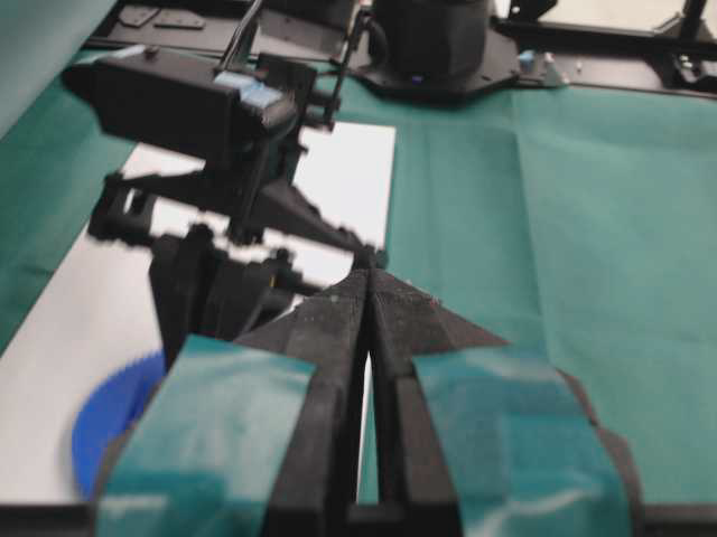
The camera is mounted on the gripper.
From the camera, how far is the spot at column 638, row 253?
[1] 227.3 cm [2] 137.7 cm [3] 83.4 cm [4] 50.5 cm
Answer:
[4]
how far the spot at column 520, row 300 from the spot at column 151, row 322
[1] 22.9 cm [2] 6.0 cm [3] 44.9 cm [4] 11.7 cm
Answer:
[1]
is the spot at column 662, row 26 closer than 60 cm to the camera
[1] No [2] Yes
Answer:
[1]
